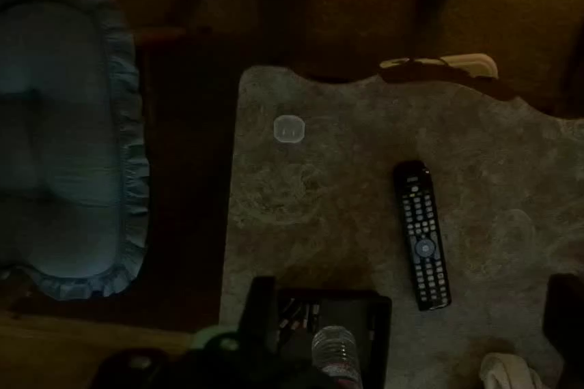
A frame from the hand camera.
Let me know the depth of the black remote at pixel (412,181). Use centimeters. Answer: approx. 65 cm
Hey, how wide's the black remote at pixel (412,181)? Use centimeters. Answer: approx. 5 cm
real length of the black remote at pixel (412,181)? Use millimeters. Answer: approx. 210 mm
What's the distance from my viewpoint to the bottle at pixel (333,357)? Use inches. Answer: approx. 26 in
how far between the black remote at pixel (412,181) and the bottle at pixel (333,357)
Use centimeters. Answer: approx. 25 cm
